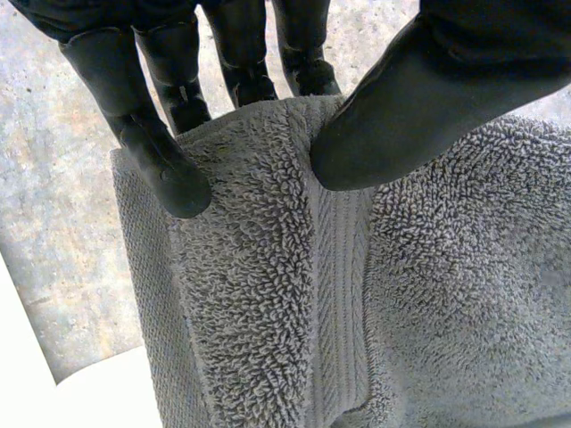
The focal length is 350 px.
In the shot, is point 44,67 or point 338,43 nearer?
point 44,67

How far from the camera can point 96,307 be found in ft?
1.983

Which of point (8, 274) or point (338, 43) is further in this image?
point (338, 43)

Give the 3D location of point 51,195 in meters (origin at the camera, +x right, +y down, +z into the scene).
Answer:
(-0.388, -0.035, 0.573)

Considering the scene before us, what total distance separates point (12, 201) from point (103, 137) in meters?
0.177

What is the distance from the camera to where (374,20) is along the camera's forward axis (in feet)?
2.241

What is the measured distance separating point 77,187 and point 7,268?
0.171m

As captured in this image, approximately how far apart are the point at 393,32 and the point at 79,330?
2.657ft

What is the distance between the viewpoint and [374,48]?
0.688m

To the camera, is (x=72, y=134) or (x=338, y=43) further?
(x=338, y=43)

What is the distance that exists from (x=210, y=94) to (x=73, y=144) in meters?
0.241

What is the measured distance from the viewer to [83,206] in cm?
58.6

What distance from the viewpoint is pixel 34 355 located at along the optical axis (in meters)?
0.560

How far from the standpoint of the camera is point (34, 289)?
58.0 cm

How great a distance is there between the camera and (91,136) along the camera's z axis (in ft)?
1.901

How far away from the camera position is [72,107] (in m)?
0.568

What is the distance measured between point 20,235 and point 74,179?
0.125 metres

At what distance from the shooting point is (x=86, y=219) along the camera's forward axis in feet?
1.933

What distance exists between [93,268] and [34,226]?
0.376 feet

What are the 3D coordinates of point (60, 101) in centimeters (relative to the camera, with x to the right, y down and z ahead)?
(-36.7, -18.8, 56.3)

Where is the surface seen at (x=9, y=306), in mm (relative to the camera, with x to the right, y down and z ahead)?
(-433, 140, 543)
